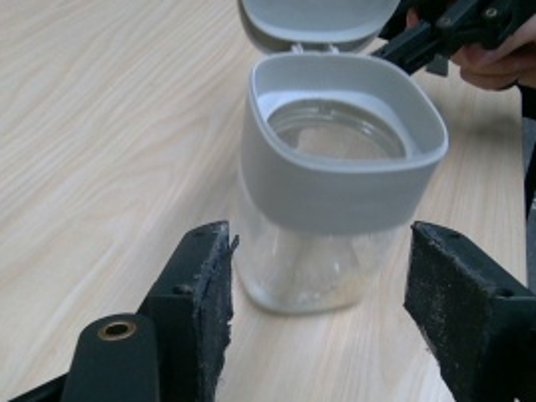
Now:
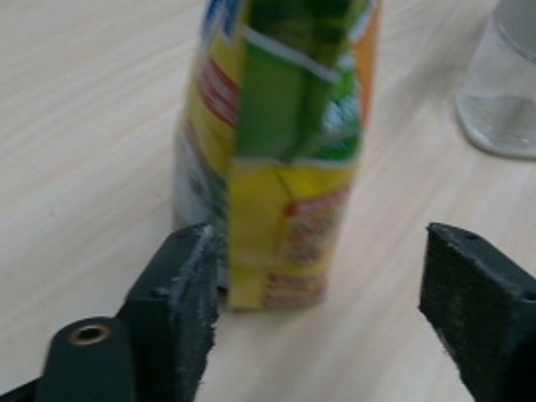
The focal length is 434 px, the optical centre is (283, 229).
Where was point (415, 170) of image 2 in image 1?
hidden
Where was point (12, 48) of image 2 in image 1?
out of view
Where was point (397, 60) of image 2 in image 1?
[168, 177]
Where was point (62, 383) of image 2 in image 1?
on the gripper
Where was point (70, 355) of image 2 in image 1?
on the gripper
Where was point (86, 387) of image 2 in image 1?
on the gripper
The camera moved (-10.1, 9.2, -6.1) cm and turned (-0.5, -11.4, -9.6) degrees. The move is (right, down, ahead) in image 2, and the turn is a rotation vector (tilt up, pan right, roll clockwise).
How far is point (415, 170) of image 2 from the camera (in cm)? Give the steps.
Match in image 1: hidden, so can't triangulate
Depth ≈ 26.4 cm
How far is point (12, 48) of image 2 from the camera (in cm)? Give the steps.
Match in image 1: out of view, so can't triangulate
Depth ≈ 30.5 cm
